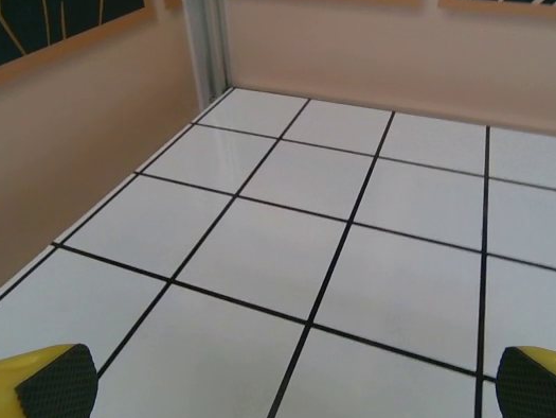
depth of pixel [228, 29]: 20.7 in
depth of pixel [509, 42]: 16.4 in
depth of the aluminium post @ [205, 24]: 20.0 in
